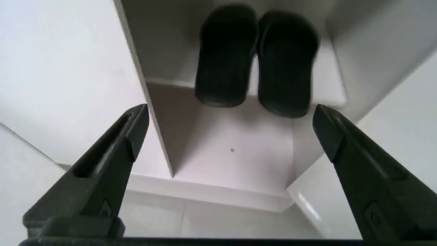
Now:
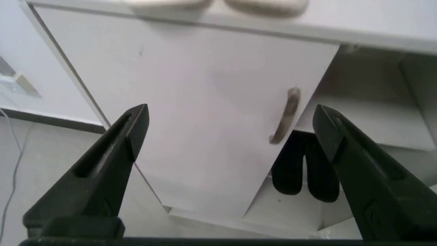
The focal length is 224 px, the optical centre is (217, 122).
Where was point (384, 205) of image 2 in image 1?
on the gripper
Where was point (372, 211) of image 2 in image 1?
on the gripper
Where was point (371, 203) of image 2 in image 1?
on the gripper
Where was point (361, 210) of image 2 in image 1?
on the gripper
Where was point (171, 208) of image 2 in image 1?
hidden
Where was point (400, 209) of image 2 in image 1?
on the gripper
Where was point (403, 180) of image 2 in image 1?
on the gripper
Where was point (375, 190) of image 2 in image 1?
on the gripper
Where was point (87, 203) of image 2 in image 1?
on the gripper
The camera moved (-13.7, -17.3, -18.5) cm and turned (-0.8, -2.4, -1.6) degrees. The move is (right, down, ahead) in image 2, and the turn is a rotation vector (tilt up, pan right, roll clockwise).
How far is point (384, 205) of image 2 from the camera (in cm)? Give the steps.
In image 1: it moves with the camera, so can't triangulate
Depth ≈ 7.3 cm
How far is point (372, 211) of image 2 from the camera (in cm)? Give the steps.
In image 1: it moves with the camera, so can't triangulate
Depth ≈ 8.0 cm
